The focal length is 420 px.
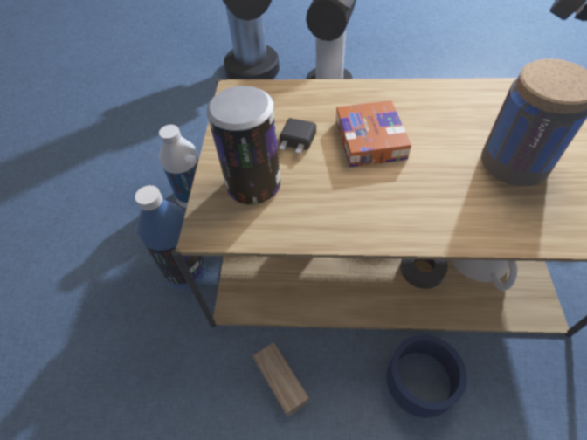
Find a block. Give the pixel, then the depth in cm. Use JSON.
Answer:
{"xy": [281, 379], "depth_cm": 54.6}

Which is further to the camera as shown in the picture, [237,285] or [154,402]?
[237,285]

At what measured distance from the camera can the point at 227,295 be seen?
2.100ft

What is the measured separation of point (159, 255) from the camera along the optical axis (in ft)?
1.894

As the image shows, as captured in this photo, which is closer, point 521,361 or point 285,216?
point 285,216

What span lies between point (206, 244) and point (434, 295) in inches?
14.17

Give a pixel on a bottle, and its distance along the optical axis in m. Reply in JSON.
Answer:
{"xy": [178, 162], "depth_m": 0.665}

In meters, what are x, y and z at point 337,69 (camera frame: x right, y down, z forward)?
(0.092, -0.313, 0.865)

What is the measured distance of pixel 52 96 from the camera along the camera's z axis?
0.968 metres

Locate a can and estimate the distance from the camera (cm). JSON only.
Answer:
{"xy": [245, 143], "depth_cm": 40.6}

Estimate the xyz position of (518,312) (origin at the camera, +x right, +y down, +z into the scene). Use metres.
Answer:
(0.327, 0.134, 0.604)

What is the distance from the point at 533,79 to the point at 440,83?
0.676ft

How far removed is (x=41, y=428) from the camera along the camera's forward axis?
21.49 inches

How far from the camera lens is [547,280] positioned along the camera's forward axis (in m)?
0.631

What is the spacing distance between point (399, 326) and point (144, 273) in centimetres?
40.7

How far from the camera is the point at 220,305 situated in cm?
63.1

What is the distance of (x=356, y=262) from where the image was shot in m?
0.664

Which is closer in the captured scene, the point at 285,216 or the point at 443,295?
the point at 285,216

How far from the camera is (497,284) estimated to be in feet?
1.960

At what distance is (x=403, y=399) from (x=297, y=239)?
0.808ft
